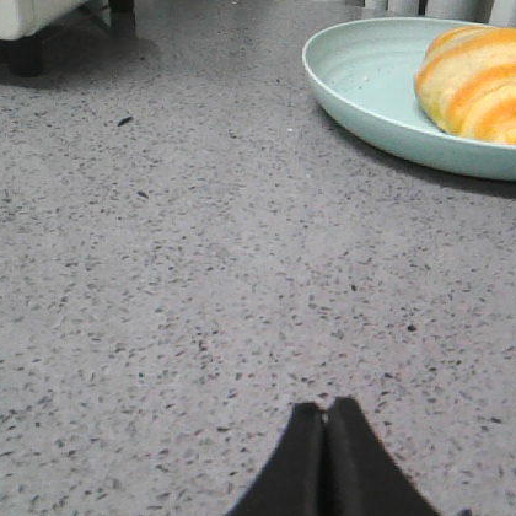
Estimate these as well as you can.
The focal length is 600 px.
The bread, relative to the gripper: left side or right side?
right
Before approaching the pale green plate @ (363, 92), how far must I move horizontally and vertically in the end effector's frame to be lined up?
right: 2.3 cm, up: 5.0 cm
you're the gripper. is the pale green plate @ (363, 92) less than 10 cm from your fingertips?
no
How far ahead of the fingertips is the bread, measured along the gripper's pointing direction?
21.0 cm
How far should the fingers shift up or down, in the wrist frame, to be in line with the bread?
up: 5.7 cm
